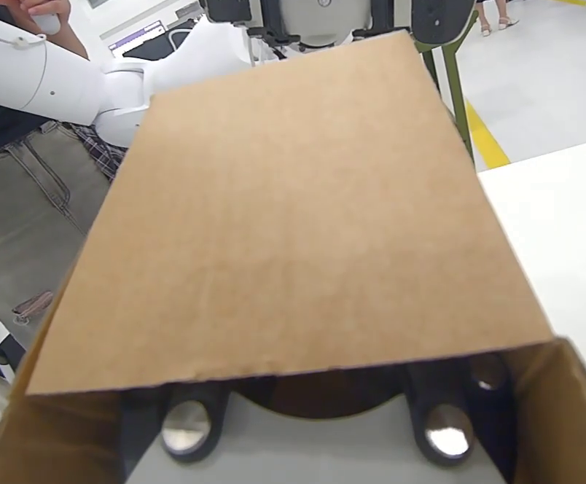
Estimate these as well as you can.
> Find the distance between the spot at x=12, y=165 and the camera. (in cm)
54.5 cm.
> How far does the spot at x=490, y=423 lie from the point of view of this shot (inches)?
2.6 in.
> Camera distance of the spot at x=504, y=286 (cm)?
5.9 cm.
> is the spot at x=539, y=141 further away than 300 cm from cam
Nope.
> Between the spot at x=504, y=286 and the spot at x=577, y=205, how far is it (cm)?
45.9 cm.
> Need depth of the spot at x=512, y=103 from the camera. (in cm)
162.9 cm.
